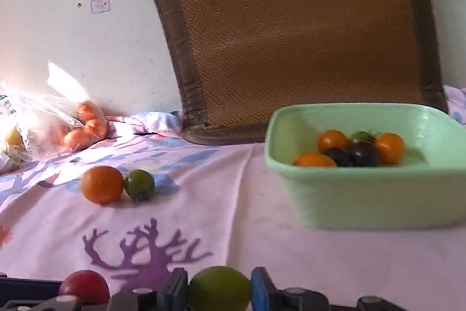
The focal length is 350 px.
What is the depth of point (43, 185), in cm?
36.9
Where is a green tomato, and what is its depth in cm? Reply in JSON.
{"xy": [218, 293], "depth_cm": 13.0}
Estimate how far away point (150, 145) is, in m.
0.470
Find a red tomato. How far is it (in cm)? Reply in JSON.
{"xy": [85, 285], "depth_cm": 15.1}
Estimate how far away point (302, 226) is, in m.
0.243
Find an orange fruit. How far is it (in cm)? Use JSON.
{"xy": [101, 183], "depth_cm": 29.7}
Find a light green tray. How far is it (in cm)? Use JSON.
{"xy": [437, 183], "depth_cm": 18.6}
